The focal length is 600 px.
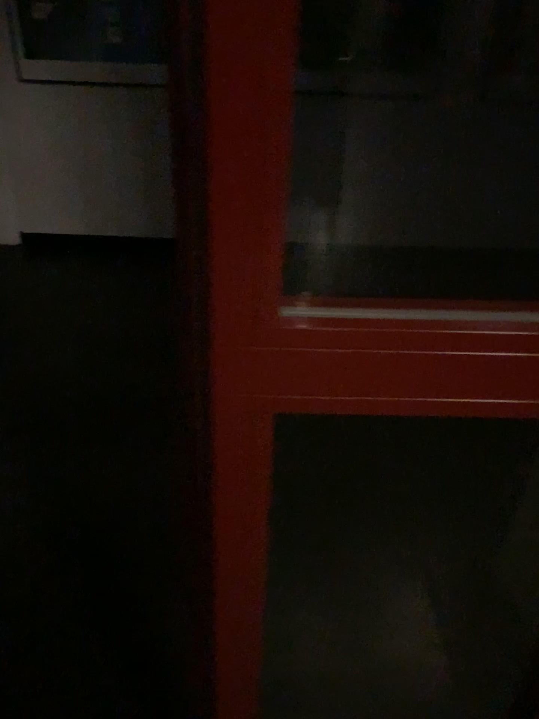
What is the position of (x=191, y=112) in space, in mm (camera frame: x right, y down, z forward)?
(-57, -177, 440)

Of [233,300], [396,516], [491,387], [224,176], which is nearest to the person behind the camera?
[224,176]

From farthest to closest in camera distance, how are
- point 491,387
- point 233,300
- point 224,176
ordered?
point 491,387 → point 233,300 → point 224,176

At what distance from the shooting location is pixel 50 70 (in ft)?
9.27

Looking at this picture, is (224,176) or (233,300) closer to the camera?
(224,176)

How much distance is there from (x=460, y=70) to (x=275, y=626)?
2.62 meters

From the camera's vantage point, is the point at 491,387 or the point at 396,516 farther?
the point at 396,516

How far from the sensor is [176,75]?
46 cm

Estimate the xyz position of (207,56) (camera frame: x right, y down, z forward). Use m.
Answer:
(-0.04, -0.19, 0.39)

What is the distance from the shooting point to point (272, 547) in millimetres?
1682

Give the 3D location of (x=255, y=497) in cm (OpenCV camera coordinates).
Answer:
(-1, 15, 60)

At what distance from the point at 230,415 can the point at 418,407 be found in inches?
6.8

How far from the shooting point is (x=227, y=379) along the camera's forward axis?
0.52 meters

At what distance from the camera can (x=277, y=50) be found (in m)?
0.39

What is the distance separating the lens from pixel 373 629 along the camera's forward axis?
146 centimetres

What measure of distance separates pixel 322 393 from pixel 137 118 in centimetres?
278

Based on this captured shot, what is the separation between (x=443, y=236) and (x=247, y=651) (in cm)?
292

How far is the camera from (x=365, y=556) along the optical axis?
1650mm

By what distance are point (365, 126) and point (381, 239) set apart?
1.99 feet

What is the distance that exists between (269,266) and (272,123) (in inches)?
4.3

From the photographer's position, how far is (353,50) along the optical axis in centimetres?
280

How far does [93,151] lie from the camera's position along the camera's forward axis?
119 inches
